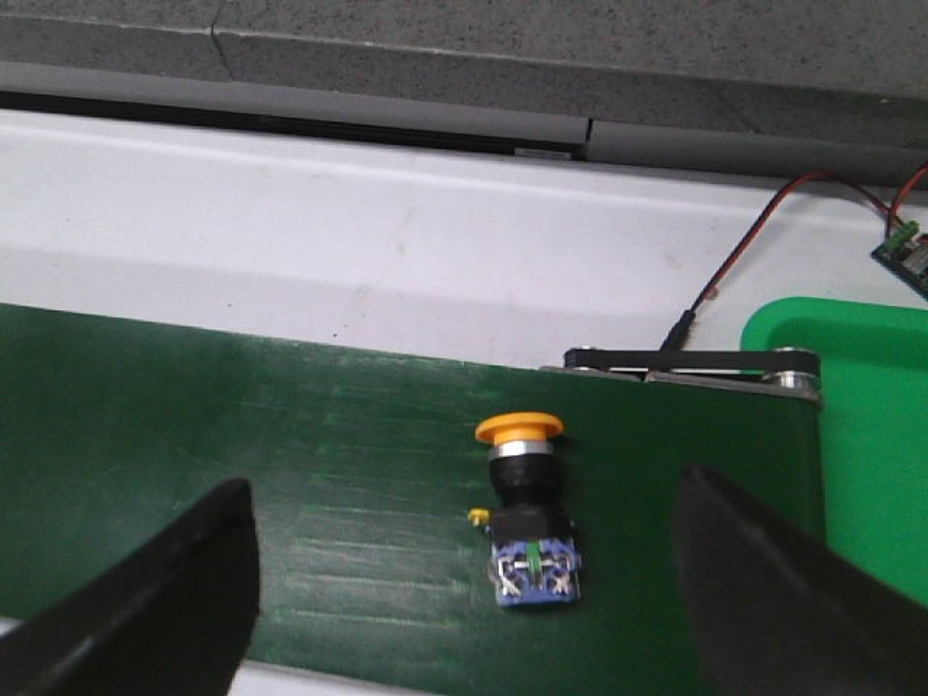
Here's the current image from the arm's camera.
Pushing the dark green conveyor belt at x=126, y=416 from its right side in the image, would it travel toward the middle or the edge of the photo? The edge
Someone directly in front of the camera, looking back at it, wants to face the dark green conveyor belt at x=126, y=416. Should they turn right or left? Right
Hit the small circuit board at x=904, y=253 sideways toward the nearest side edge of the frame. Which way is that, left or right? Right
